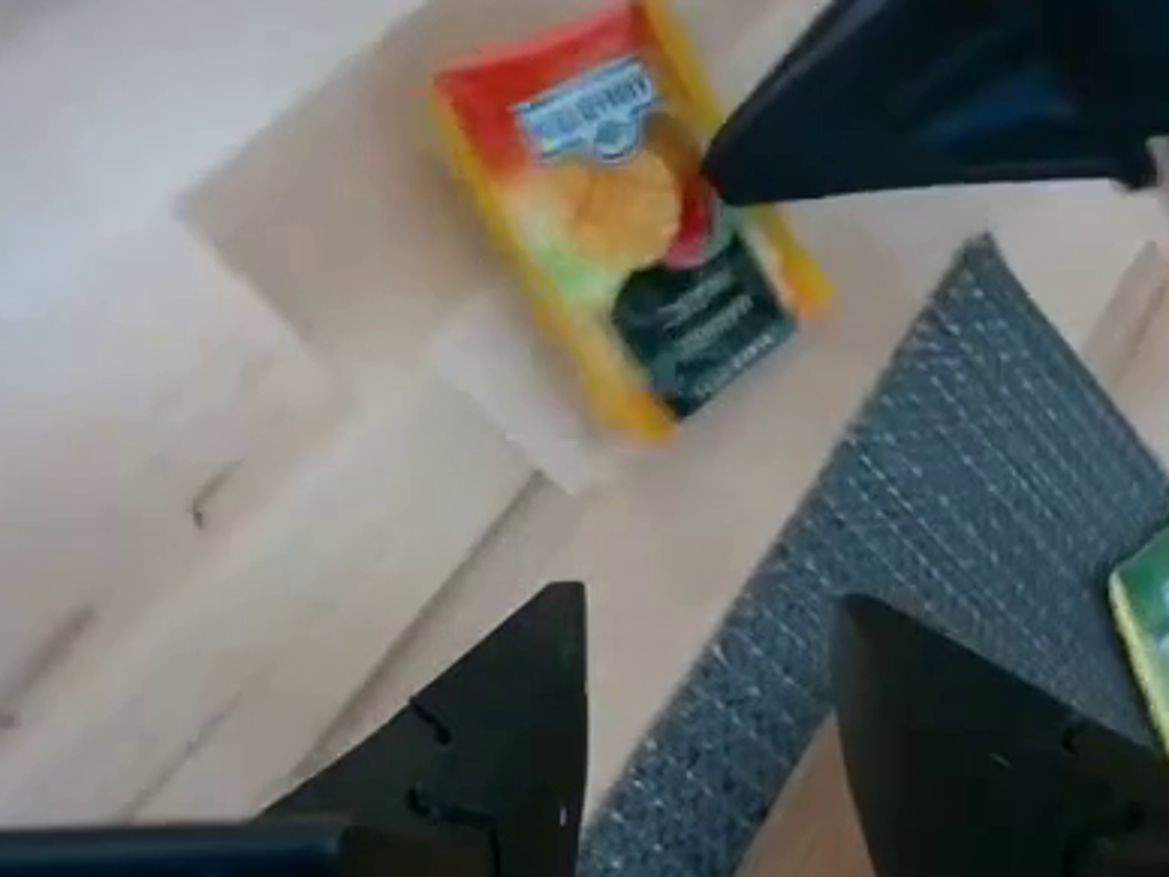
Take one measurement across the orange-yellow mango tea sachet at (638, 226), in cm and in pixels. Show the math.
Real size ~ 7.5 cm
Endpoints: (530, 41), (729, 382)
Apparent size = sqrt((729 - 530)**2 + (382 - 41)**2) = 395 px
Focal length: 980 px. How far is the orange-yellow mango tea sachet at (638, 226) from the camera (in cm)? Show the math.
Distance = focal length * real size / apparent size = 980 * 7.5 / 395 = 18.6 cm
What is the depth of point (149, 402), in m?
0.152
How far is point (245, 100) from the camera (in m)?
0.163
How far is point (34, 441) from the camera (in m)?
0.144
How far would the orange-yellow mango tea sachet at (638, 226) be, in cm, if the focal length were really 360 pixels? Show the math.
Distance = focal length * real size / apparent size = 360 * 7.5 / 395 = 6.8 cm
